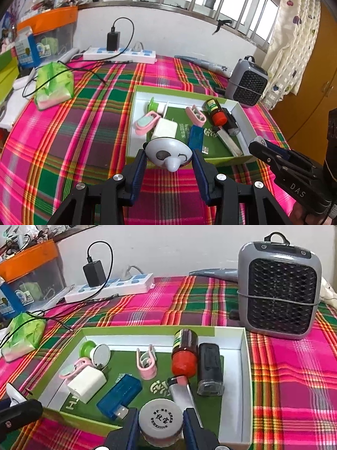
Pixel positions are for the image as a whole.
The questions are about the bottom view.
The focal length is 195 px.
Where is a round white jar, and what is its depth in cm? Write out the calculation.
Pixel: (160, 422)
Edges: (160, 398), (160, 447)
Size in pixels = 447 − 398 = 49 px
Actual size ≈ 3.0 cm
Distance = focal length × actual size / size in pixels = 195 × 3.0 / 49 = 11.9 cm
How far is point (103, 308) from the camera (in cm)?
40.9
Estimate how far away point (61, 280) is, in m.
0.65
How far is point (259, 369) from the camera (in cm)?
21.3
